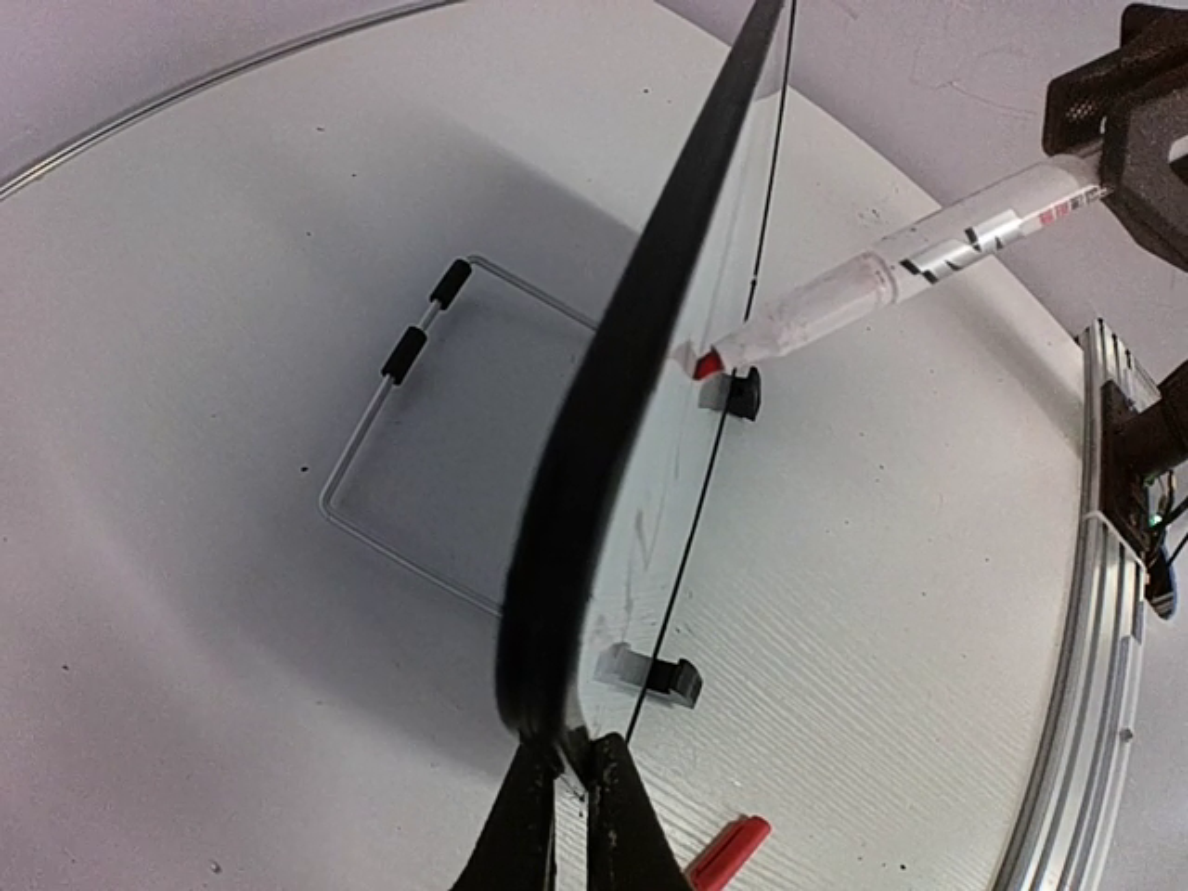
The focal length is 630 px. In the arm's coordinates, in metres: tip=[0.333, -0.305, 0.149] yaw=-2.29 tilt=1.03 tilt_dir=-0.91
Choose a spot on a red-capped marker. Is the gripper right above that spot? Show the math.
Red-capped marker: pixel (739, 839)
Going straight down, the gripper lands at: (467, 768)
Error right in the picture: about 0.113 m
Error up in the picture: about -0.033 m
Picture right, in the arm's axes = (cos(yaw), sin(yaw)) = (cos(-2.29), sin(-2.29)) = (-0.659, -0.752)
Picture up, in the arm's axes = (-sin(yaw), cos(yaw)) = (0.752, -0.659)
Move = error right * picture right + error up * picture up = 0.113 * (-0.659, -0.752) + (-0.033) * (0.752, -0.659) = (-0.099, -0.063) m
Goal = tip + move = (0.333, -0.305) + (-0.099, -0.063) = (0.234, -0.368) m
Distance to move = sqrt((-0.099)^2 + (-0.063)^2) = 0.117 m
Lined up (within 0.02 m)? 0.117 >= 0.02, so no
